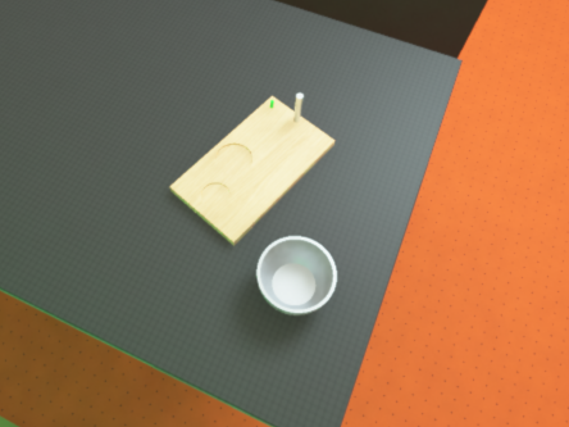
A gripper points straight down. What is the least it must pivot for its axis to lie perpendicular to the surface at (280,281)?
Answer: Roughly 1 deg
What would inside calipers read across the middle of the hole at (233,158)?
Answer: Roughly 2.1 inches
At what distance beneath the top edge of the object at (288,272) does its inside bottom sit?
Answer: Roughly 1.7 inches
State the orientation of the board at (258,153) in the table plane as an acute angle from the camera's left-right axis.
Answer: Roughly 49 deg
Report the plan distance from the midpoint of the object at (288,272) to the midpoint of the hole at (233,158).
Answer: Roughly 7.9 inches
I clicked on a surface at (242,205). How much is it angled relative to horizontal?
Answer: Roughly 0 deg
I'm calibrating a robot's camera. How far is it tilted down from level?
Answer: Roughly 64 deg
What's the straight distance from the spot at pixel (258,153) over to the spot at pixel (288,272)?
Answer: Roughly 7.2 inches
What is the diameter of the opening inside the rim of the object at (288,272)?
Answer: Roughly 3.5 inches
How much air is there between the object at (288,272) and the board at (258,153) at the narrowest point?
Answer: Roughly 2.0 inches
